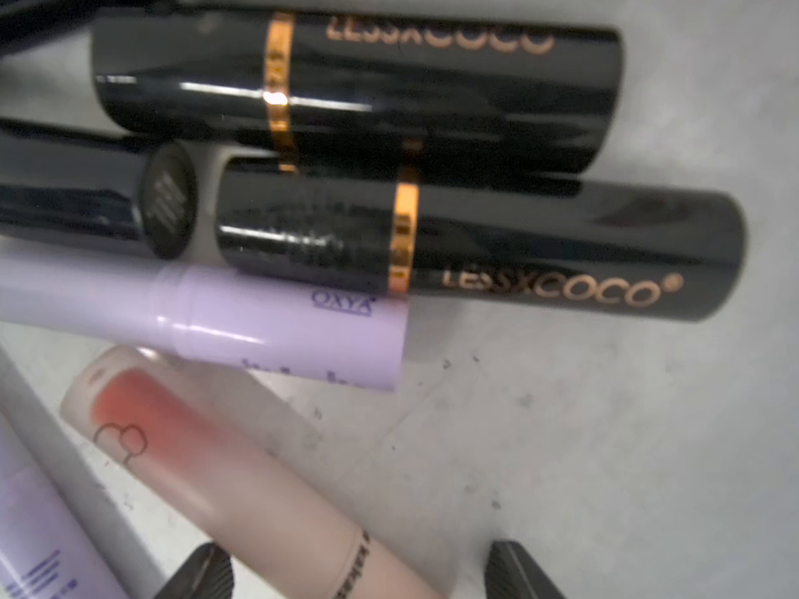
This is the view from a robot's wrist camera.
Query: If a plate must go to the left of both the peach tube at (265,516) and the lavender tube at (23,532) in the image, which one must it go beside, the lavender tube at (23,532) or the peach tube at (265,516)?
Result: The lavender tube.
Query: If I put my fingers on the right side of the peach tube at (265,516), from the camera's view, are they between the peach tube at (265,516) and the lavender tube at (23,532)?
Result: No.
